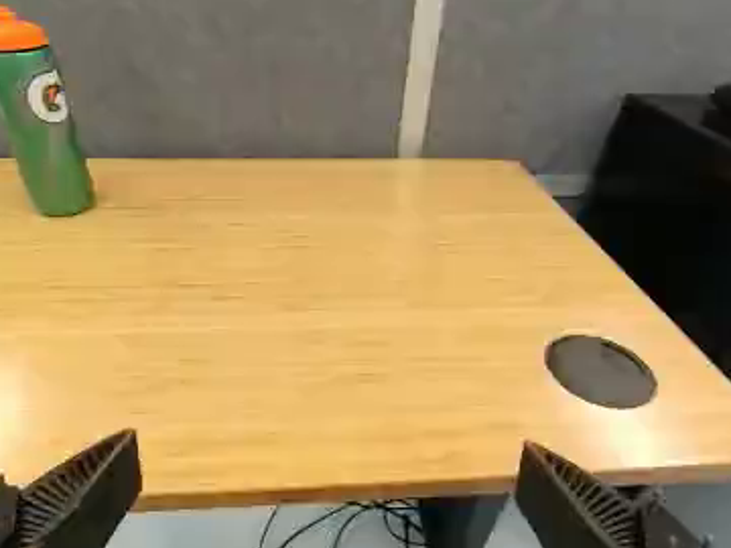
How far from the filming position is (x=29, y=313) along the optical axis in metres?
0.446

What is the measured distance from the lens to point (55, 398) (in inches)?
14.29

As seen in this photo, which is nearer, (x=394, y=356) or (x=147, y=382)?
(x=147, y=382)

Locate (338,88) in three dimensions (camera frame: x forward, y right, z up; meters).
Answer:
(0.805, -0.047, 0.287)

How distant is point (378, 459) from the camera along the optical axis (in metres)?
0.346

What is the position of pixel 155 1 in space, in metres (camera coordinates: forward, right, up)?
(0.702, -0.293, 0.374)

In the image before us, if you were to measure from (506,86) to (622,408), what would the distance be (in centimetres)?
59.7

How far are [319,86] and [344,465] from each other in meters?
0.632

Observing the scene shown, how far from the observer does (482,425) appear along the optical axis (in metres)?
0.383

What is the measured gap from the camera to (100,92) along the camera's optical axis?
2.443 feet

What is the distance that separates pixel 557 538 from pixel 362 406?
0.815 feet

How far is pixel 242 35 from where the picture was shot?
2.443 feet

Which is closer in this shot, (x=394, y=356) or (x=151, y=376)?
(x=151, y=376)

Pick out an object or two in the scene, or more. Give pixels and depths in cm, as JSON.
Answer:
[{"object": "green bottle", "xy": [45, 130], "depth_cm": 55.5}, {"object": "wooden table", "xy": [269, 281], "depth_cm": 52.3}]

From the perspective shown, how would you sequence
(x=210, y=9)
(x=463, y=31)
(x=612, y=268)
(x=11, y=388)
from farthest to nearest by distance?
1. (x=463, y=31)
2. (x=210, y=9)
3. (x=612, y=268)
4. (x=11, y=388)

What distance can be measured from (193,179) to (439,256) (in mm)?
388

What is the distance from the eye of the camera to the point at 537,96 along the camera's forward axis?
860mm

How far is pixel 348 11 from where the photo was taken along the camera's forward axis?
753mm
